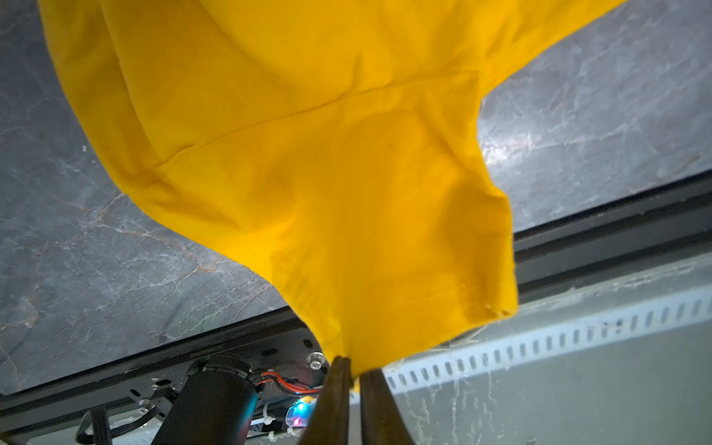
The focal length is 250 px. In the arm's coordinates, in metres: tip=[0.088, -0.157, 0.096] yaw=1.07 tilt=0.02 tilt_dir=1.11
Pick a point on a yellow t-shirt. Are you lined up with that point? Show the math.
Yellow t-shirt: at (278, 122)
Spot straight below the gripper: (352, 237)
Offset right in the picture ≈ -0.041 m
Offset up in the picture ≈ 0.072 m
Picture right, in the arm's axes = (cos(yaw), sin(yaw)) = (cos(1.07), sin(1.07)) = (0.480, 0.877)
Picture up, in the arm's axes = (-sin(yaw), cos(yaw)) = (-0.877, 0.480)
Move = offset right × picture right + offset up × picture up = -0.041 × (0.480, 0.877) + 0.072 × (-0.877, 0.480) = (-0.083, -0.001) m
Goal = tip + move = (0.088, -0.157) + (-0.083, -0.001) = (0.005, -0.158) m
Length of the move = √((-0.083)² + (-0.001)²) = 0.083 m
Lined up (within 0.02 m)? 0.083 ≥ 0.02, so no
